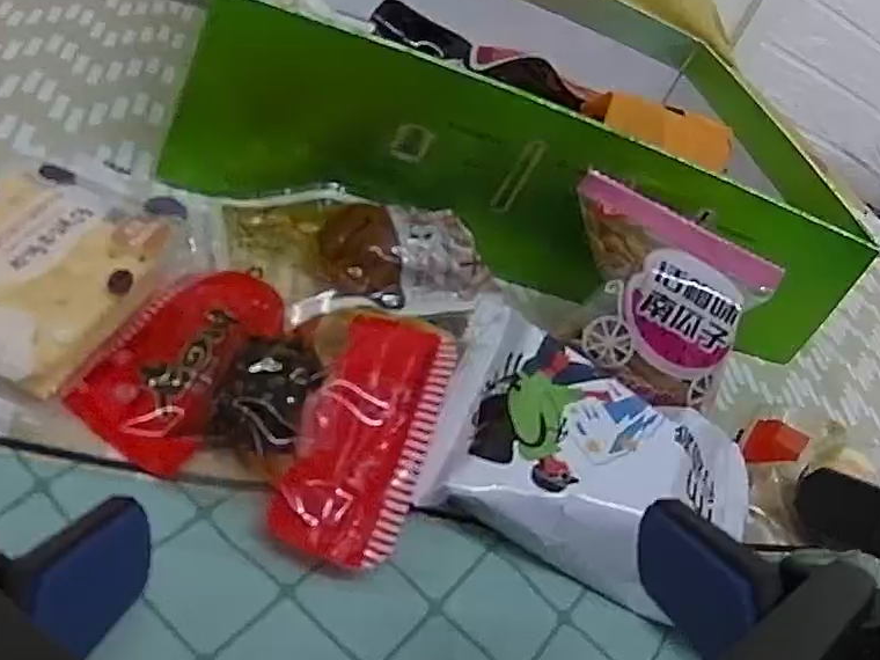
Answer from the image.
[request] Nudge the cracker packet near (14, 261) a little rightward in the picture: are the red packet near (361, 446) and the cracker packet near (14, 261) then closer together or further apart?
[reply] closer together
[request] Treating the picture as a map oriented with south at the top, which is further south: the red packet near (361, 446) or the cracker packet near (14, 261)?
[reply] the cracker packet
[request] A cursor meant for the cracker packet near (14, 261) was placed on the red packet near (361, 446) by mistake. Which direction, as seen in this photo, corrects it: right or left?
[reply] left
